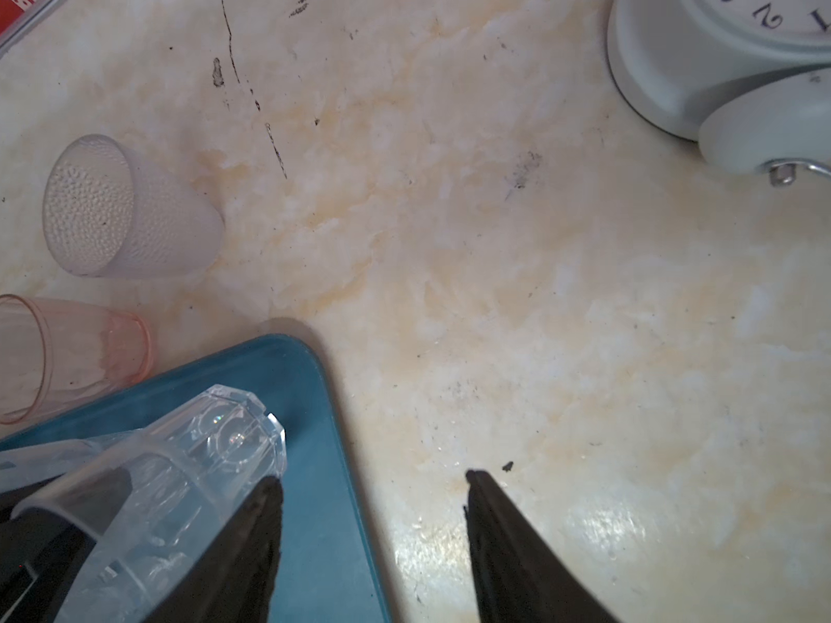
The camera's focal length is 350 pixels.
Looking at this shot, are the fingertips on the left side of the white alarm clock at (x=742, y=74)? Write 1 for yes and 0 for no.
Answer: 1
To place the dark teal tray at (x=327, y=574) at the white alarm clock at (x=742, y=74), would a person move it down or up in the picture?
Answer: up
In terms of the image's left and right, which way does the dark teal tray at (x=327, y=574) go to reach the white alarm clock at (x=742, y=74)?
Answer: right
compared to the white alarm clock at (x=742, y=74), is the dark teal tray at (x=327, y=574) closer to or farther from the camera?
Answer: farther
